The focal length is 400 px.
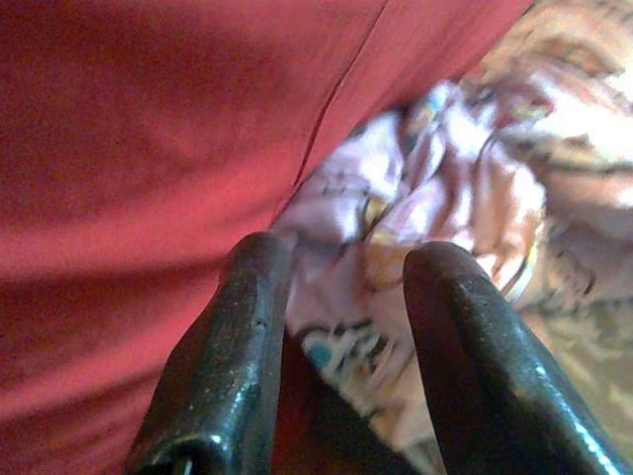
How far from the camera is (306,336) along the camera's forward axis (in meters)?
0.378

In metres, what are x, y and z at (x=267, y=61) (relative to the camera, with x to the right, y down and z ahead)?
(-0.018, -0.062, 0.142)

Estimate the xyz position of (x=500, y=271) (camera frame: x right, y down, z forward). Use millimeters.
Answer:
(147, 29, 319)

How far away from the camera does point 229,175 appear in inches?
7.39

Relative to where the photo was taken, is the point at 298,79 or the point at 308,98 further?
the point at 308,98

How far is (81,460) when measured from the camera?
0.956 ft

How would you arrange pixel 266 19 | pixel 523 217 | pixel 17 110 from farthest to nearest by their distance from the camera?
pixel 523 217
pixel 266 19
pixel 17 110

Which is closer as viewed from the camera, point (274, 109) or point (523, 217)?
point (274, 109)

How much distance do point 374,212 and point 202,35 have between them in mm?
299

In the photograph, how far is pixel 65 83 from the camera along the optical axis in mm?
88

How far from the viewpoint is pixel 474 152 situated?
0.424 meters

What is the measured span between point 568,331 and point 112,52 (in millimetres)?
445

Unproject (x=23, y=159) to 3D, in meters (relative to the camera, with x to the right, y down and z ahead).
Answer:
(-0.070, -0.018, 0.094)

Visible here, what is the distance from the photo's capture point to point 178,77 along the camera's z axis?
4.43 inches

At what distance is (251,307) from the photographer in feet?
0.220

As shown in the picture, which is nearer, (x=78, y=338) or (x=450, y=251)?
(x=450, y=251)

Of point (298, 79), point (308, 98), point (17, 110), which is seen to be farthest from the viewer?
point (308, 98)

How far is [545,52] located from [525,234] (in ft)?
2.307

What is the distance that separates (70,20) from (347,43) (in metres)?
0.136

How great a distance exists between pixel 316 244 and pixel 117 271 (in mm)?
247

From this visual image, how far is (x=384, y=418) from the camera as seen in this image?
1.246 feet

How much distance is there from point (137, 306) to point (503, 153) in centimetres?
37.9

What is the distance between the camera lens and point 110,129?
10.7cm
